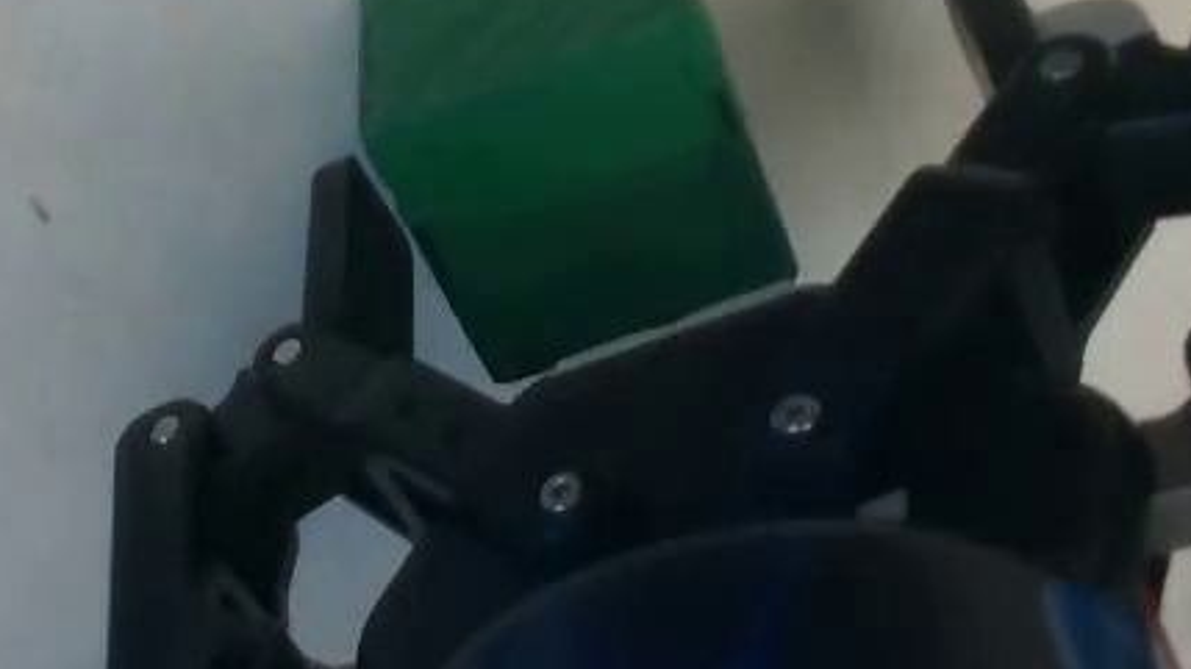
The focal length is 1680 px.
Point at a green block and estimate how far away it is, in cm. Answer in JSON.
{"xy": [556, 134], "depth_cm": 22.6}
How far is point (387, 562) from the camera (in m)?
0.348
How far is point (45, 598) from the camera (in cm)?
35.2
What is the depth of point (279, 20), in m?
0.271
